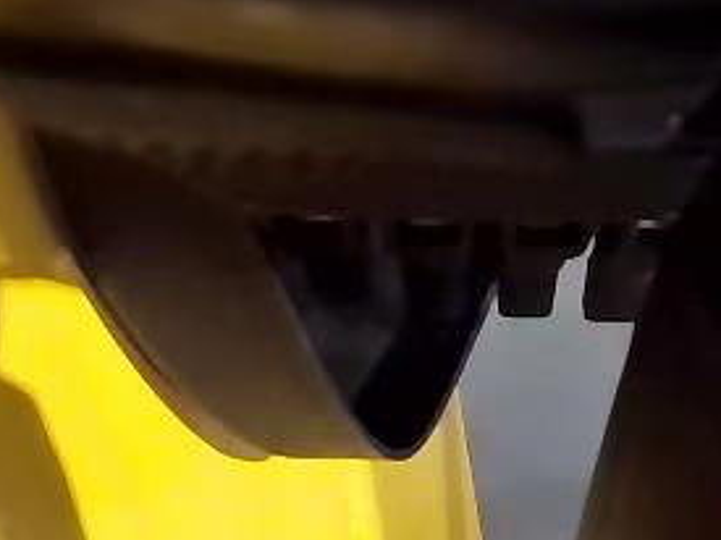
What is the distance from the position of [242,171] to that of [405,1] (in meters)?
0.025

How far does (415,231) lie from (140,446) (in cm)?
6.5

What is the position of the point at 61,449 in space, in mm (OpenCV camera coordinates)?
(-48, 29, 129)

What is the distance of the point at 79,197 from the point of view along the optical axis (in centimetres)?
8.4

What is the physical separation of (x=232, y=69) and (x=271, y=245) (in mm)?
34

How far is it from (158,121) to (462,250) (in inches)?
3.83

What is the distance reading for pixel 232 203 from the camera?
0.082 m

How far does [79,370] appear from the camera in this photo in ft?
0.459

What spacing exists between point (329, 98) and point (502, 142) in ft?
0.042

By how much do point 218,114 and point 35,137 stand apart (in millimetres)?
25

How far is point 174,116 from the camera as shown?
62 mm

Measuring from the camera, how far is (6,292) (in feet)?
0.426

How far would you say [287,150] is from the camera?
0.218 feet

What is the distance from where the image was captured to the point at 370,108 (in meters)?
0.059

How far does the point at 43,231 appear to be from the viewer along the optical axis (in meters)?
0.142

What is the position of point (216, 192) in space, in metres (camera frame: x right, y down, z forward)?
(-0.013, -0.006, 0.076)

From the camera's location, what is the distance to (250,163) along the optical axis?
0.070m

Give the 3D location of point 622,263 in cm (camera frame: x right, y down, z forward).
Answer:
(3.5, -0.1, 10.3)
